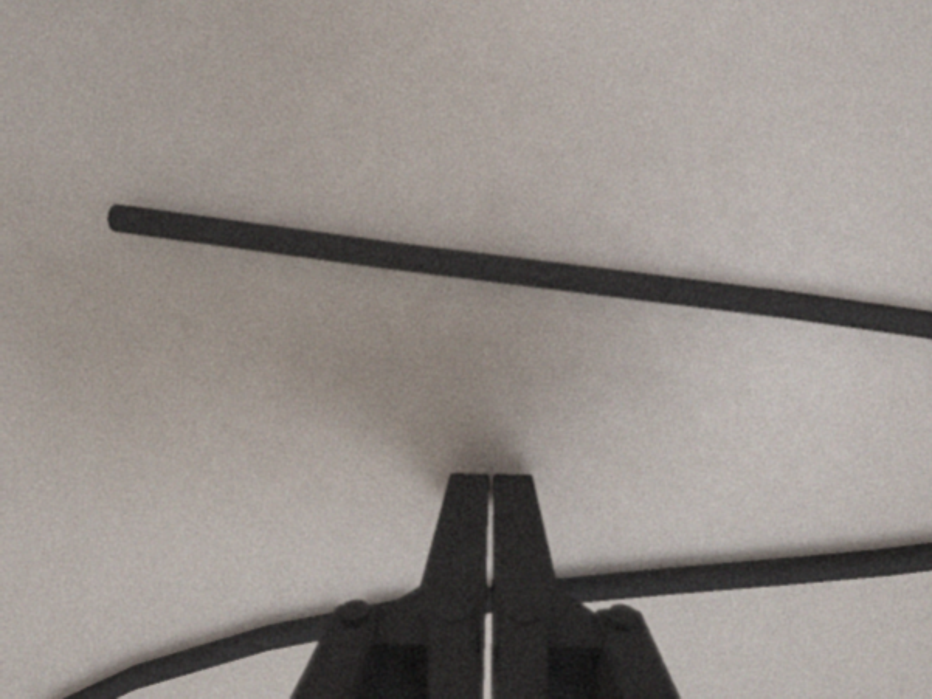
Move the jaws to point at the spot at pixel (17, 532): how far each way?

Translate 12.2 cm to the left and 1.5 cm down.

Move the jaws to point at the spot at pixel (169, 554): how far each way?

Translate 8.3 cm to the left and 2.0 cm down.

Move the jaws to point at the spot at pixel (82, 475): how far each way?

Translate 10.2 cm to the left and 0.2 cm up.

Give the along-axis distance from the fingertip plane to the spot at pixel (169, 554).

About 0.6 cm along the axis.

